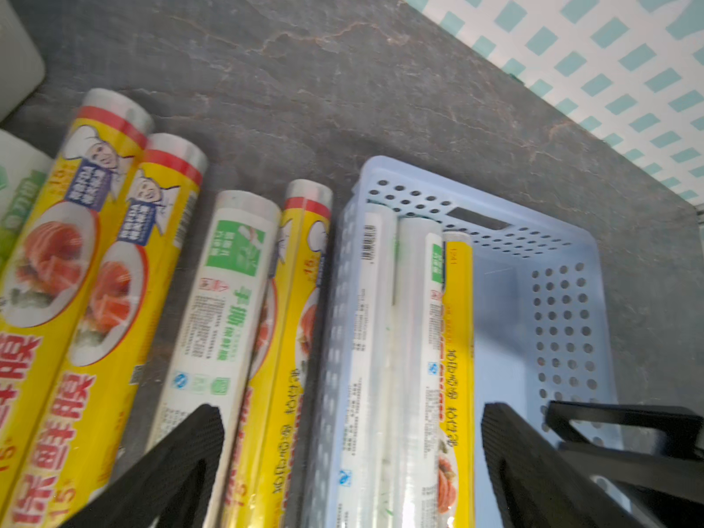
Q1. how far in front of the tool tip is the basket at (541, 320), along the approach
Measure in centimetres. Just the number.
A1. 19.2

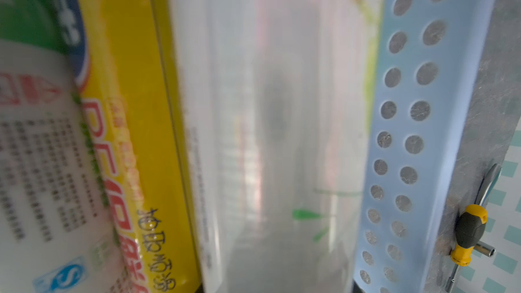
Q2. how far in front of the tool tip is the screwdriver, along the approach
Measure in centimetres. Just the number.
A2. 17.3

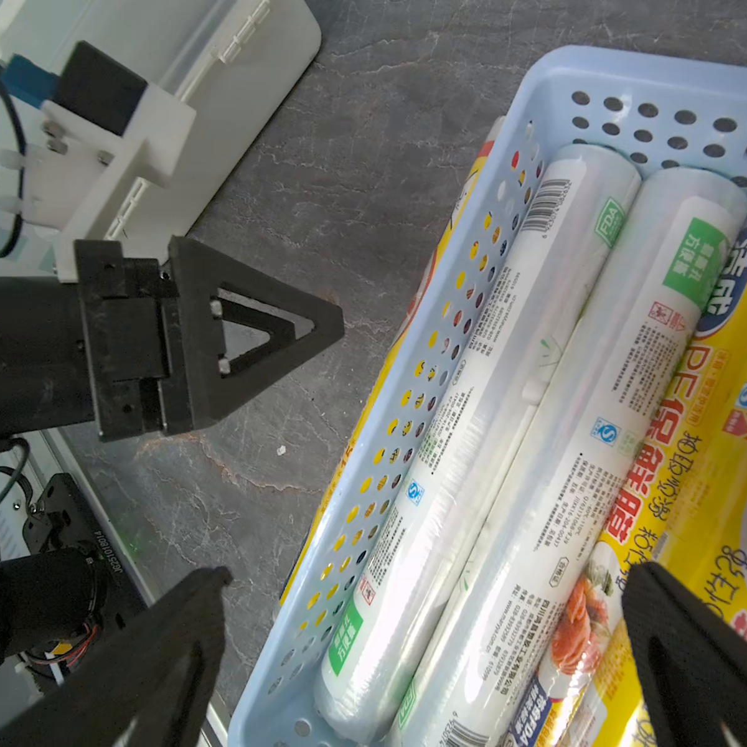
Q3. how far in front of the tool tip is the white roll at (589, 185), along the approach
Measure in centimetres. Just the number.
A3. 16.0

